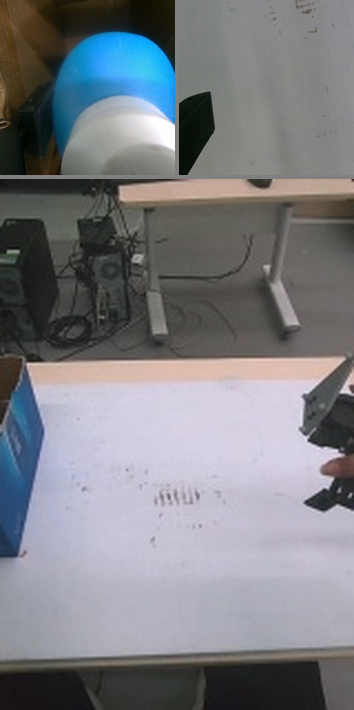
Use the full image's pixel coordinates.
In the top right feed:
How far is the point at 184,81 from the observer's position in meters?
0.263

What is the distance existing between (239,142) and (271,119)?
0.058 metres

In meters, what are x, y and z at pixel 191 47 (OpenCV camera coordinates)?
(-0.114, -0.061, 0.266)

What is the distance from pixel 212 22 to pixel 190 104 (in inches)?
8.70

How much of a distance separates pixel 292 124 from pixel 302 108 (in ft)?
0.095

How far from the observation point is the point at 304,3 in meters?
0.272

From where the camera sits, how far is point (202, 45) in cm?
26.6

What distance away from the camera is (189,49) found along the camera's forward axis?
0.266m

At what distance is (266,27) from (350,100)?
0.579ft

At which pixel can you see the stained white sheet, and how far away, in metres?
[287, 65], 0.265 metres

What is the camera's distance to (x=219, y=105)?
0.856ft

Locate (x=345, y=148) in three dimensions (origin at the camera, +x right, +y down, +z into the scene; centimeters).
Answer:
(12.5, 9.6, 25.8)

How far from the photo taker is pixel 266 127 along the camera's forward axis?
25.9 centimetres

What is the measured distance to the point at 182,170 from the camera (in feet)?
0.228

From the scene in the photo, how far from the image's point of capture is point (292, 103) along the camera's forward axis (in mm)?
262
